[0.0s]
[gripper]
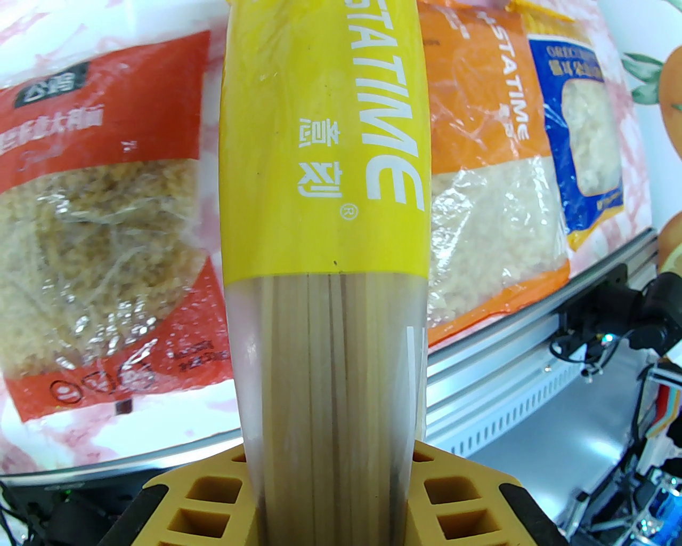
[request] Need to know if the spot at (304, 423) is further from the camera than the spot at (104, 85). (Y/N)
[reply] N
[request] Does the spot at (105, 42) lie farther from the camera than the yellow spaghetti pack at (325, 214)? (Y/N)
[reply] Y
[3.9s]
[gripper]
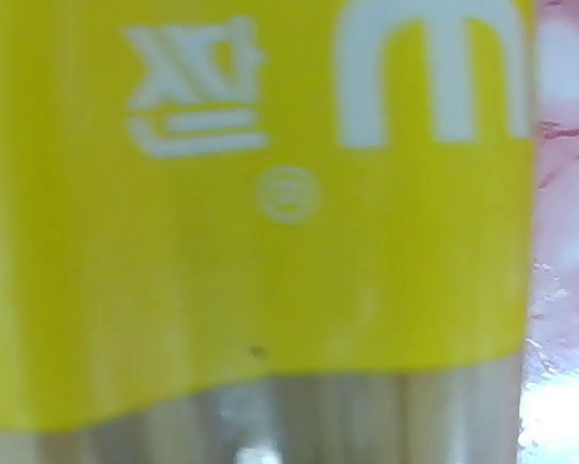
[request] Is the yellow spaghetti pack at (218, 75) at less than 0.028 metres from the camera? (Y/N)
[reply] N
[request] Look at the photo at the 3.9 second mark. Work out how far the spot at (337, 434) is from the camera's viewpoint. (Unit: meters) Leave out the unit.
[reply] 0.047
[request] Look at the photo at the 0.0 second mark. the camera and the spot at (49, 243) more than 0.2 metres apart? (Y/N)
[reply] N
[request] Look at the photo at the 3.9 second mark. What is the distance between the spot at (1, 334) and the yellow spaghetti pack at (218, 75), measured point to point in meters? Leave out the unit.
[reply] 0.022
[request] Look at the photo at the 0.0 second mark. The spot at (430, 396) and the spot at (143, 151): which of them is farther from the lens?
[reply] spot at (430, 396)
